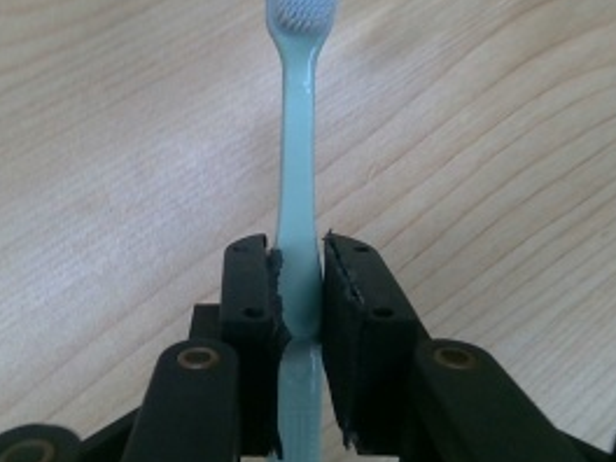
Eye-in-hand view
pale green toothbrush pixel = (295, 204)
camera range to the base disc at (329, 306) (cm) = can't see any base disc
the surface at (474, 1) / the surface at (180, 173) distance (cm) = 11.0
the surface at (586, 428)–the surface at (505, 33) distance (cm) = 12.8
